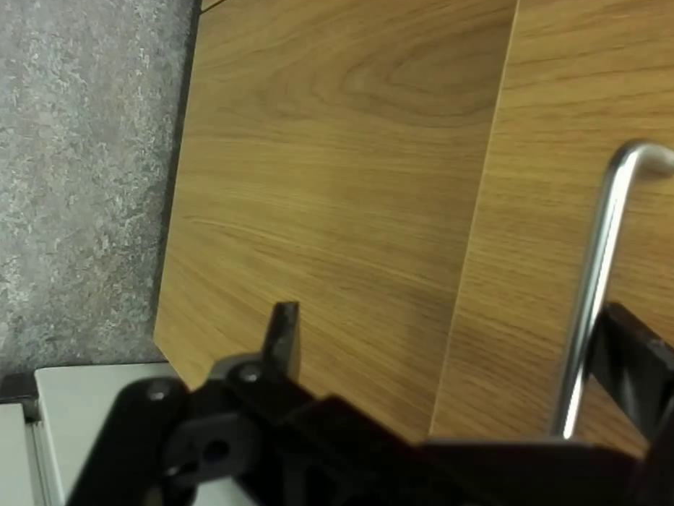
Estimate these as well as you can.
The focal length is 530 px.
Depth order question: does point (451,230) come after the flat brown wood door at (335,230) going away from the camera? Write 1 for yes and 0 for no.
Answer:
0
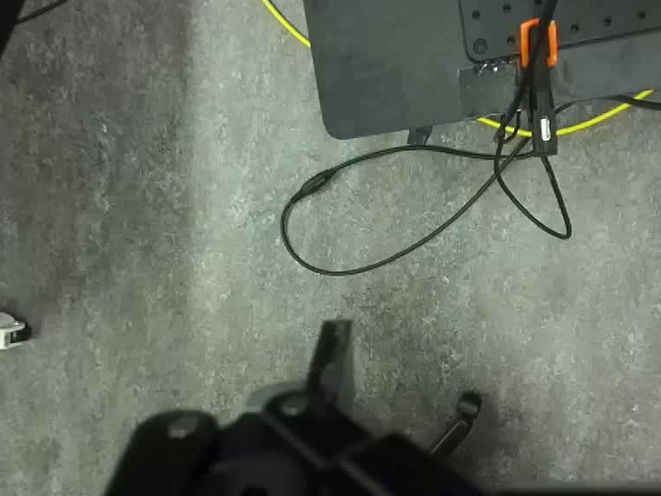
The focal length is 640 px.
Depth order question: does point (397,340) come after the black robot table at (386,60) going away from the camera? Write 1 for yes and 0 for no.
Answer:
1
